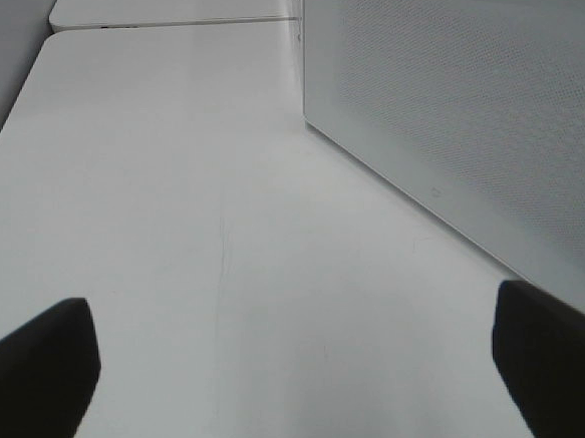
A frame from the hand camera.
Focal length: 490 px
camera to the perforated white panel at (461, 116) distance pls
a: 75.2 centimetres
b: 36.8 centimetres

b: 36.8 centimetres

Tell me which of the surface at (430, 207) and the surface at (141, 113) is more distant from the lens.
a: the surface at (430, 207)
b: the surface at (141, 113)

b: the surface at (141, 113)

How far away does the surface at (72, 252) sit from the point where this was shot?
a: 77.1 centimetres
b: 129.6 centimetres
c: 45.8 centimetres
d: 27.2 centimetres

c: 45.8 centimetres

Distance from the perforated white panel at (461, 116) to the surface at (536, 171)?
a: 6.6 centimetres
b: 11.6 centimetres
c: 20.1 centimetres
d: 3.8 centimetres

a: 6.6 centimetres

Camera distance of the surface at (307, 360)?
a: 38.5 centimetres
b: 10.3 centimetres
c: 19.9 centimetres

a: 38.5 centimetres

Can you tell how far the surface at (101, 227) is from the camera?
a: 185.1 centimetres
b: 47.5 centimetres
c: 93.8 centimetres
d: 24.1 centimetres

b: 47.5 centimetres

